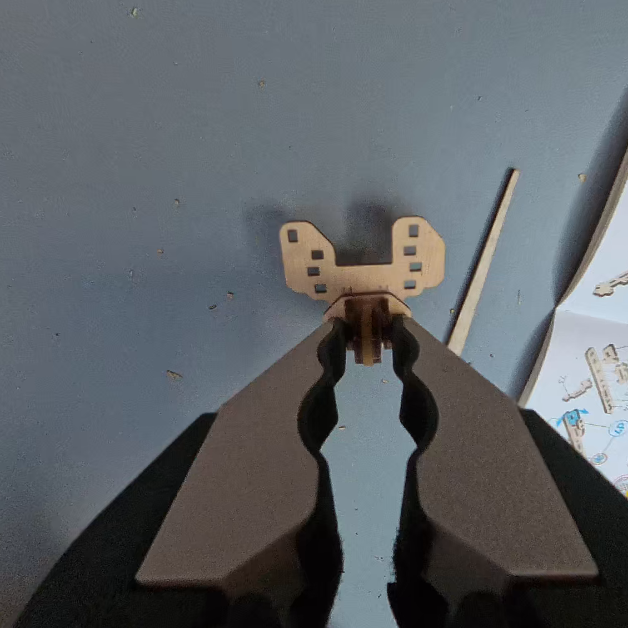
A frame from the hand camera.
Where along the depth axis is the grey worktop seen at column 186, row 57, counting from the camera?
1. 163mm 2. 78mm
1. 163mm
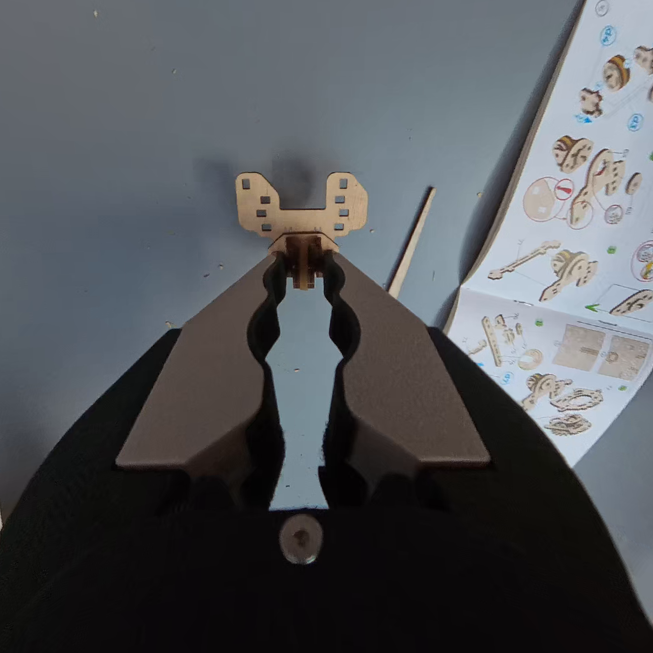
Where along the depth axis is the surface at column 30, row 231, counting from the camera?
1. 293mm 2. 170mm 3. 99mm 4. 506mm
2. 170mm
